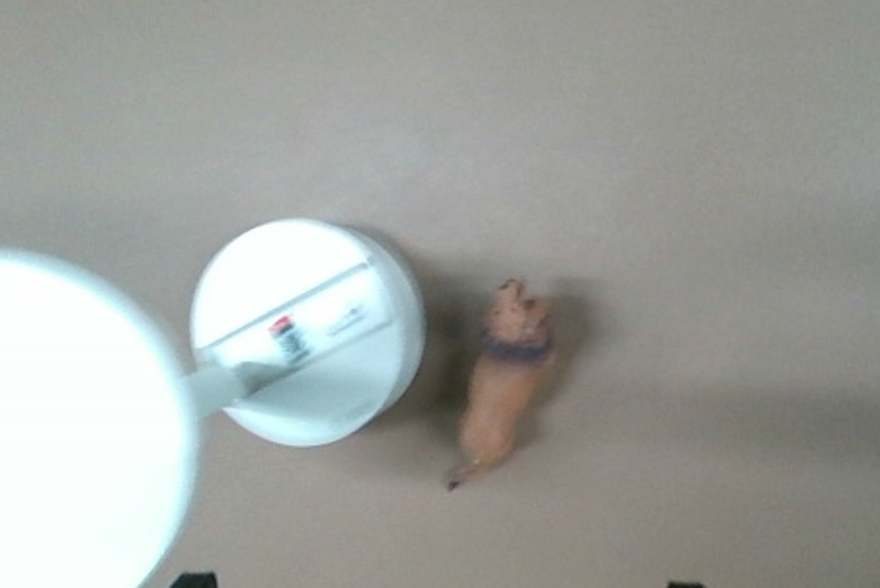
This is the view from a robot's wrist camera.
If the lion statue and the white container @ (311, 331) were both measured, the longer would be the white container.
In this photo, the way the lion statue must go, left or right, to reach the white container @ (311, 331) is left.
